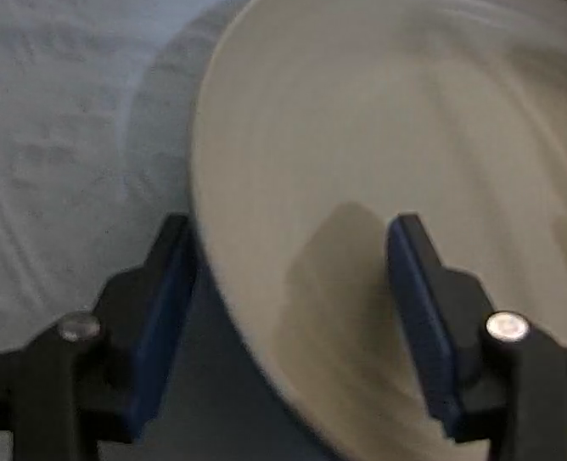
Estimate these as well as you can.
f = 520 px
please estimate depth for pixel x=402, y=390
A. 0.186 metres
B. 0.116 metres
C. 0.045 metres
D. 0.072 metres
B.
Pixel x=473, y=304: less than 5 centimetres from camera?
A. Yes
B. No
B.
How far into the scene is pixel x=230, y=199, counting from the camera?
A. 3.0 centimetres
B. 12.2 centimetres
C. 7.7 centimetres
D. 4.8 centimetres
B.
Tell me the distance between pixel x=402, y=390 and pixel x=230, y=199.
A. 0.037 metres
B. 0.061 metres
B.
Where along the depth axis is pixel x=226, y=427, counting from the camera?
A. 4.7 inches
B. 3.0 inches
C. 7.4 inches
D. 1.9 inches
A.
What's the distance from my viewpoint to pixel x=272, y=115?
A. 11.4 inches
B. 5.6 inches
B.
